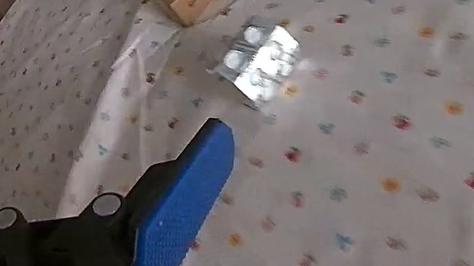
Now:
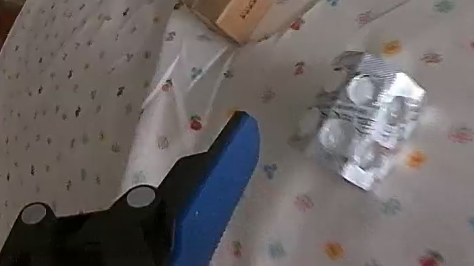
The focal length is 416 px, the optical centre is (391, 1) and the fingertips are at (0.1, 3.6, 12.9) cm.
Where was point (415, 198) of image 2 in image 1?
[287, 114]
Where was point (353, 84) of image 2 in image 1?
[250, 31]
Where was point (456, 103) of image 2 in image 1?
[320, 55]
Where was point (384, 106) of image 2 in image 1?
[267, 46]
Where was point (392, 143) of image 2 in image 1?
[272, 72]
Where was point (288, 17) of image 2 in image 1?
[221, 7]
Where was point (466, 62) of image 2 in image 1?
[330, 30]
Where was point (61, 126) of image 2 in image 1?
[42, 95]
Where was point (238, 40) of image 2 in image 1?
[186, 23]
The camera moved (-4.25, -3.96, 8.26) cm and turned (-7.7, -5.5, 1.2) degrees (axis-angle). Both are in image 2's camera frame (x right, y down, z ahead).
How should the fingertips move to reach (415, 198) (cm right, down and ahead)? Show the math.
In image 1: (287, 114)
Lens distortion: large, but it mostly cancels out here
Corrected for the turn = (287, 114) rotated by (7.7, 5.5, -1.2) degrees = (332, 56)
Shift in y = 56 − 198 = -142 px
Pixels from centre = 56 − 1 = 55 px
Depth = (focal length × move down − pixels from centre × move ahead) ÷ shift = (416 × (-3.96) − 55 × 8.26) ÷ (-142) = (-1647.36 − 454.3) ÷ (-142) = -2101.66 ÷ (-142) = 14.8 cm
Right of the camera ≈ 1.0 cm
Down from the camera ≈ 7.7 cm
From the fingertips = (right, down, depth) − fingertips = (1.0, 7.7, 14.8) − (0.1, 3.6, 12.9) = (0.9, 4.1, 1.9) cm
Is that point where the fingertips would close? no
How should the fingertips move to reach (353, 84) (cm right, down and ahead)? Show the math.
In image 1: (250, 31)
Lens distortion: small
Corrected for the turn = (250, 31) rotated by (7.7, 5.5, -1.2) degrees = (293, -23)
Shift in y = -23 − 84 = -107 px
Pixels from centre = -23 − 1 = -24 px
Depth = (focal length × move down − pixels from centre × move ahead) ÷ shift = (416 × (-3.96) − (-24) × 8.26) ÷ (-107) = (-1647.36 − (-198.24)) ÷ (-107) = -1449.12 ÷ (-107) = 13.5 cm
Right of the camera = (x − centre x) × depth ÷ focal length = (353 − 391) × 13.5 ÷ 416 = -1.2 cm
Down from the camera = (y − centre y) × depth ÷ focal length = (84 − 1) × 13.5 ÷ 416 = 2.7 cm
From the fingertips = (right, down, depth) − fingertips = (-1.2, 2.7, 13.5) − (0.1, 3.6, 12.9) = (-1.3, -0.9, 0.6) cm
Is that point where the fingertips would close? maybe
